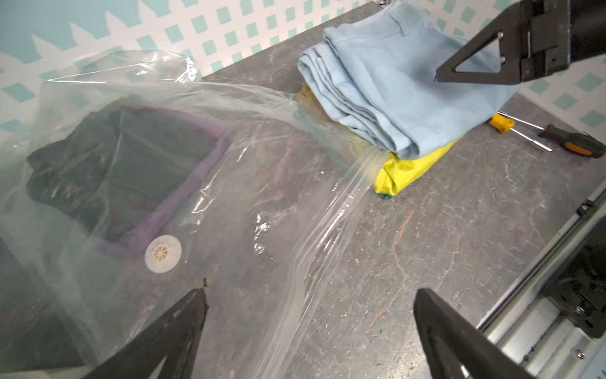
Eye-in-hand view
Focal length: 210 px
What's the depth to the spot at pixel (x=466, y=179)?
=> 394 mm
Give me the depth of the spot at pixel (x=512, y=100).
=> 479 mm
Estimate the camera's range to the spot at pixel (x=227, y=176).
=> 411 mm
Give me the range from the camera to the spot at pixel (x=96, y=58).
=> 428 mm
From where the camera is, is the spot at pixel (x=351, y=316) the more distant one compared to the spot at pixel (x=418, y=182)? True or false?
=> False
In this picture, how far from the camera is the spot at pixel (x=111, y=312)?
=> 314 mm
